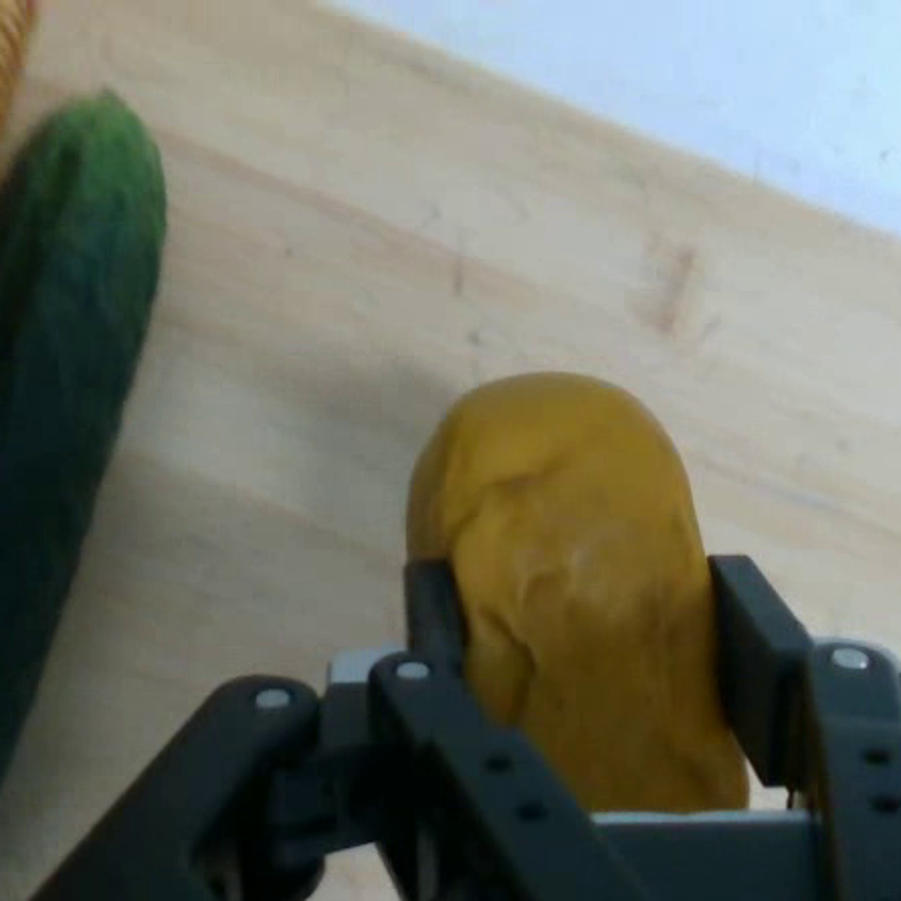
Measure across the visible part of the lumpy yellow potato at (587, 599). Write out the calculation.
Real size ~ 3.8 cm
Edge pixels: (467, 621), (710, 577)
Size in pixels = sqrt((710 - 467)**2 + (621 - 577)**2) = 247 px
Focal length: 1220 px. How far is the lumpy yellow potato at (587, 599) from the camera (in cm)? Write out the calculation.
Distance from the camera = focal length * real size / size in pixels = 1220 * 3.8 / 247 = 18.8 cm
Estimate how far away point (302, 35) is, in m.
0.29
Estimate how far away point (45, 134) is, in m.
0.25
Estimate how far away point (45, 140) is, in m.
0.25
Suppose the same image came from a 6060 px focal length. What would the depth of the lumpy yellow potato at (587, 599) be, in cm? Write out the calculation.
Distance from the camera = focal length * real size / size in pixels = 6060 * 3.8 / 247 = 93.2 cm
